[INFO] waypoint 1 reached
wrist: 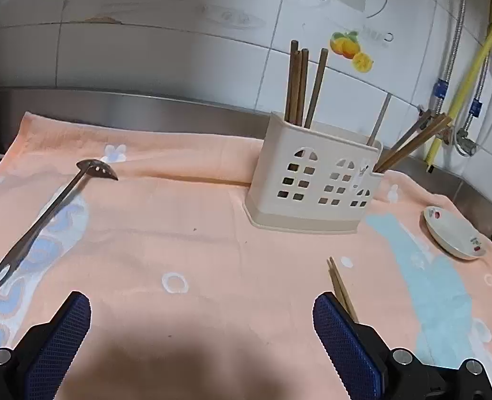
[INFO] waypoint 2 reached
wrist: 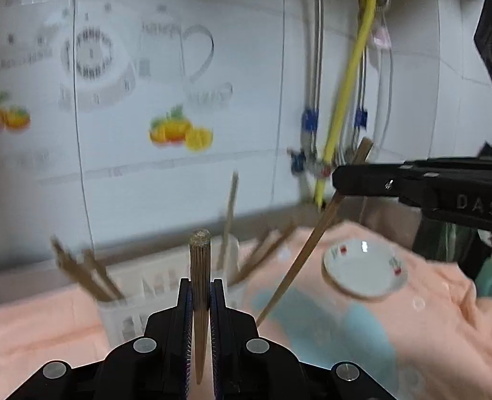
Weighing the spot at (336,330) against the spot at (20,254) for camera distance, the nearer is the spot at (20,254).
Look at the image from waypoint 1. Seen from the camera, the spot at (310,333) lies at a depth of 25cm.
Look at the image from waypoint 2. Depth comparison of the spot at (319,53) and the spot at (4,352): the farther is the spot at (319,53).
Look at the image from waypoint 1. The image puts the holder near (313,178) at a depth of 36cm.
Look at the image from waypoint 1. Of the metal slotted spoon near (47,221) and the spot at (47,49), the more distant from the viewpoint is the spot at (47,49).
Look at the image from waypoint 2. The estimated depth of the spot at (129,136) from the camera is 36cm.
